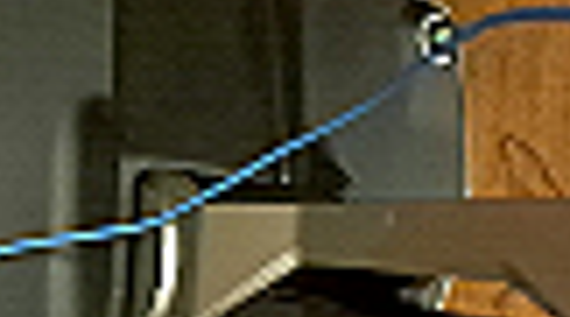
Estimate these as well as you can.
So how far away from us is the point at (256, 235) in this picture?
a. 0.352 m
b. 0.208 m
a. 0.352 m
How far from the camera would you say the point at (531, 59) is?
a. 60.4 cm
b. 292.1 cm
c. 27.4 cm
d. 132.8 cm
d. 132.8 cm
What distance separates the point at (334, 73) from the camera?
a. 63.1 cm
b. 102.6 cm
a. 63.1 cm
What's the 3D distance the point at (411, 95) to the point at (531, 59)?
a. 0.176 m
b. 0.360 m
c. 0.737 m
c. 0.737 m
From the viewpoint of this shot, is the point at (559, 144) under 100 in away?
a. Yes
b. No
a. Yes
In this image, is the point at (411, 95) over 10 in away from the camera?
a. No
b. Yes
b. Yes
